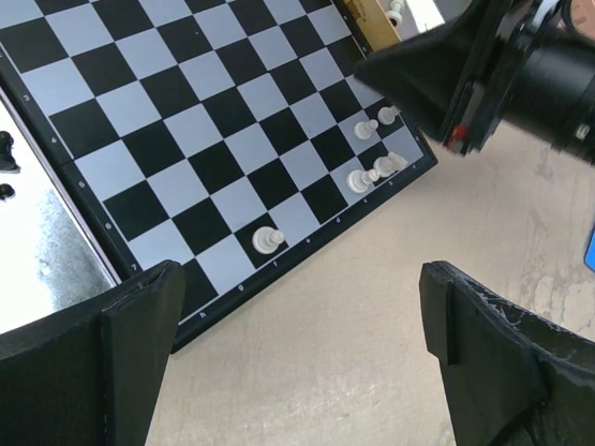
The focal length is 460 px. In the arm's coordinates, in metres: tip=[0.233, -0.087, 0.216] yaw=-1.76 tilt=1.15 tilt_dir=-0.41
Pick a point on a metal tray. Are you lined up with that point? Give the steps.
Metal tray: pixel (39, 269)
Going straight down, the gripper lands at: (193, 297)
Gap right in the image ~ -0.096 m
Gap up in the image ~ 0.014 m
Image right, in the arm's axes = (cos(yaw), sin(yaw)) = (cos(-1.76), sin(-1.76)) = (-0.188, -0.982)
Image up, in the arm's axes = (-sin(yaw), cos(yaw)) = (0.982, -0.188)
Move = gap right * image right + gap up * image up = -0.096 * (-0.188, -0.982) + 0.014 * (0.982, -0.188) = (0.032, 0.092) m
New position = tip + move = (0.233, -0.087) + (0.032, 0.092) = (0.265, 0.005) m
Distance to move = sqrt(0.032**2 + 0.092**2) = 0.097 m
Lined up (within 0.02 m)? 0.097 >= 0.02, so no
